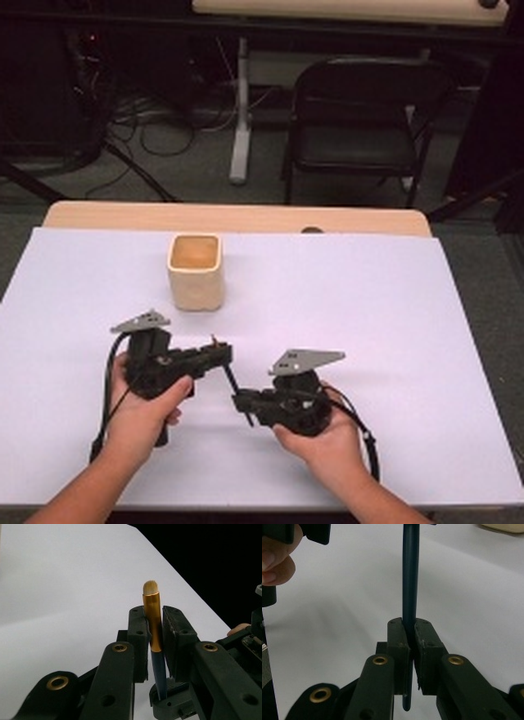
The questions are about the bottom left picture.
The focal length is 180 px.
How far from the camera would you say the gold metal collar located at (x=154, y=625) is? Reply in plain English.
It's about 9.9 cm away.

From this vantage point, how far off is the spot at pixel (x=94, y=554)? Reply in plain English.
The camera is 32.3 cm from the spot at pixel (x=94, y=554).

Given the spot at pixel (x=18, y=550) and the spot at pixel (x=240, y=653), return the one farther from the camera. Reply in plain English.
The spot at pixel (x=18, y=550) is deeper.

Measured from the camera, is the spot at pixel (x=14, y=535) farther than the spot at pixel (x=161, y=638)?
yes

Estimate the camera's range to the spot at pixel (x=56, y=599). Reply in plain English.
Roughly 21.9 cm.

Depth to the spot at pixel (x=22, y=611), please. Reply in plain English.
About 18.8 cm from the camera.

